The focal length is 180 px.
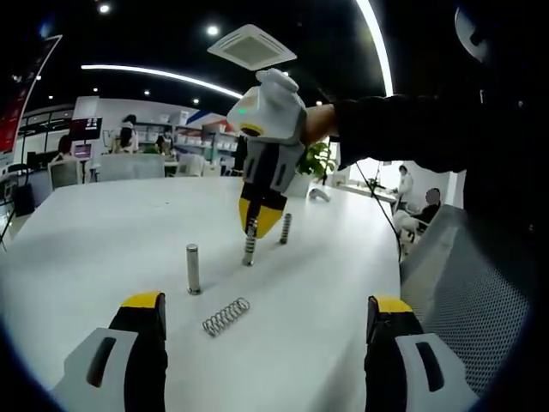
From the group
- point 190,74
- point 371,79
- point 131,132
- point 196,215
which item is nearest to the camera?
point 196,215

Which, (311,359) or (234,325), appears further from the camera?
(234,325)

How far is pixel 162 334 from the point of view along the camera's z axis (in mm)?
62

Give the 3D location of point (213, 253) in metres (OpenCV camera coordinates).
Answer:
(-0.092, 0.063, 0.269)

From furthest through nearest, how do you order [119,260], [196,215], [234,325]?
[196,215] > [119,260] > [234,325]

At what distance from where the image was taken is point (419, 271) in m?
0.235

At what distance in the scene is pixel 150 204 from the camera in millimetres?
444

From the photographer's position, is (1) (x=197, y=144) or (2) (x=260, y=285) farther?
(1) (x=197, y=144)

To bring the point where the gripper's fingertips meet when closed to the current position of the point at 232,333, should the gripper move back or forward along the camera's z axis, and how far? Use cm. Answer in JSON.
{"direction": "forward", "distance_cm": 2.0}

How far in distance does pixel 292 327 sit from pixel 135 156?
1275mm

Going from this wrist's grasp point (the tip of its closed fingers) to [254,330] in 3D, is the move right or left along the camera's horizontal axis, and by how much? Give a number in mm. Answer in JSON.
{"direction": "left", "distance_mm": 20}

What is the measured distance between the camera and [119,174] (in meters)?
0.832

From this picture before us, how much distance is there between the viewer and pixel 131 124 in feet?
5.510

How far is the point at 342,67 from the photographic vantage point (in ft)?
7.360

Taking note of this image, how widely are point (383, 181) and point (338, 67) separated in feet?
8.877

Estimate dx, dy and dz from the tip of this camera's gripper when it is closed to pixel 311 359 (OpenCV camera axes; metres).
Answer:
(0.030, 0.066, 0.000)

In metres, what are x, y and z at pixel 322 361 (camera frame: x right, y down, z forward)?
(0.042, 0.126, 0.112)

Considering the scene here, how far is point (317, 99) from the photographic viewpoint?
3735 millimetres

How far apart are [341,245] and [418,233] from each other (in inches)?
124.58

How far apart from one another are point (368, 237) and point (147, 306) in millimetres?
513

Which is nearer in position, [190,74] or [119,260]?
[119,260]

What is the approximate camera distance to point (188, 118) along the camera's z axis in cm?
380.1

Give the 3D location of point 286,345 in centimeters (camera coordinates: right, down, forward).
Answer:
(1.2, 11.7, 13.0)

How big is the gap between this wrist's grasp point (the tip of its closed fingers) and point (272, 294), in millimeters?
93

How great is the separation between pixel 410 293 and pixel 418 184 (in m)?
4.131

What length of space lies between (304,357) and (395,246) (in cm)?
42.7

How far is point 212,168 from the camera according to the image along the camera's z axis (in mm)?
3250
